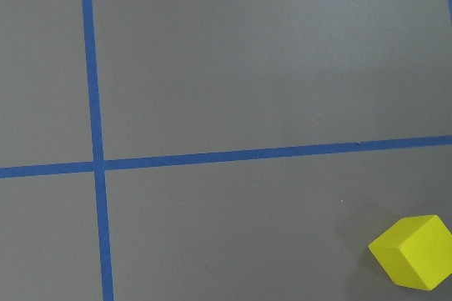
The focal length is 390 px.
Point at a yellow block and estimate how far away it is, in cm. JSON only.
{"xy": [415, 251], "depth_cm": 34.3}
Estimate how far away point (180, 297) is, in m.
0.374
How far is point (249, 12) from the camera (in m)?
0.407
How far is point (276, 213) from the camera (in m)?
0.389
